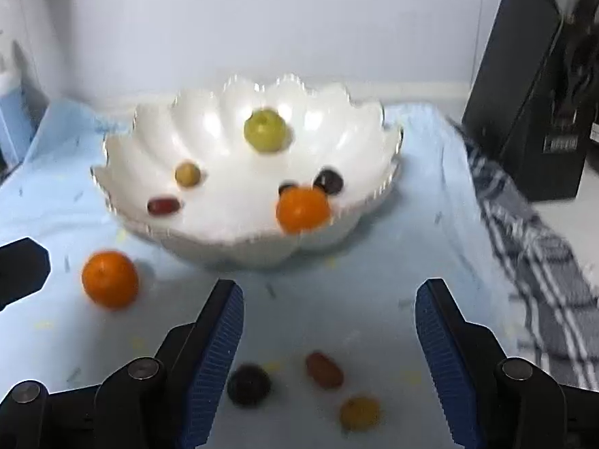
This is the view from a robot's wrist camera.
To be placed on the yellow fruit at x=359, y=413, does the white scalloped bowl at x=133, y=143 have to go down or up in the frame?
Down.
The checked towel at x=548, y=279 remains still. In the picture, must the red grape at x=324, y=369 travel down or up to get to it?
Up.
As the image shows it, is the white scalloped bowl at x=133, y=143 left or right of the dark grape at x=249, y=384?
Left.
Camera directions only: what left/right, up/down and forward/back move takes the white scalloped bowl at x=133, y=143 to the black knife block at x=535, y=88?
Right 39.0 cm, up 4.6 cm, back 5.7 cm.
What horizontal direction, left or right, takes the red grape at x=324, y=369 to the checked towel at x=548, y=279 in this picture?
Right.
